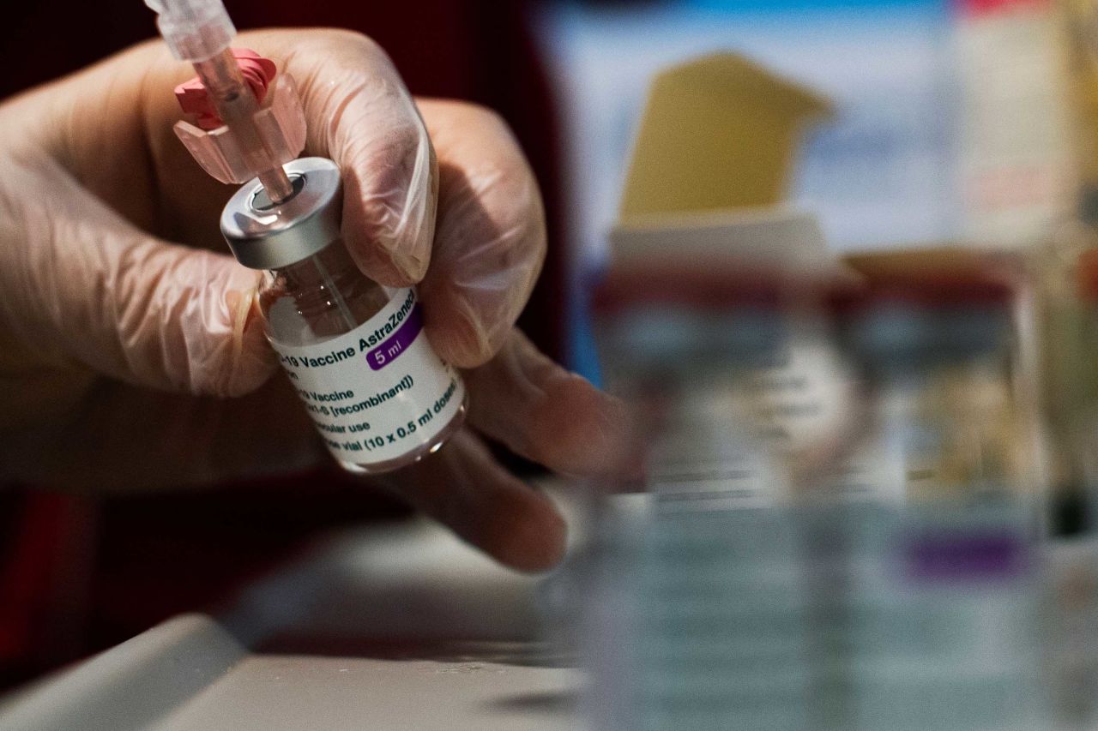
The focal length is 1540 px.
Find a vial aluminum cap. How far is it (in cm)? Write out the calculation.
Position in the image: (286, 218)
Endpoints: (232, 249), (340, 183)
Span in the image = sqrt((340 - 232)^2 + (249 - 183)^2) = 127 px
Physical span: about 1.9 cm
Depth = focal length * physical span / span in the image = 1540 * 1.9 / 127 = 23.0 cm
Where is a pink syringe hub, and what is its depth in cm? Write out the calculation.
Position in the image: (266, 124)
Endpoints: (184, 145), (303, 110)
Span in the image = sqrt((303 - 184)^2 + (145 - 110)^2) = 124 px
Physical span: about 1.9 cm
Depth = focal length * physical span / span in the image = 1540 * 1.9 / 124 = 23.6 cm
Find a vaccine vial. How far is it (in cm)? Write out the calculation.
Position in the image: (341, 328)
Endpoints: (258, 181), (419, 458)
Span in the image = sqrt((419 - 258)^2 + (458 - 181)^2) = 320 px
Physical span: about 5.0 cm
Depth = focal length * physical span / span in the image = 1540 * 5.0 / 320 = 24.1 cm
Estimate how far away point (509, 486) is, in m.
0.309
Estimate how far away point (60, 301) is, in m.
0.287
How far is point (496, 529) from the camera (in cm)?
30.7
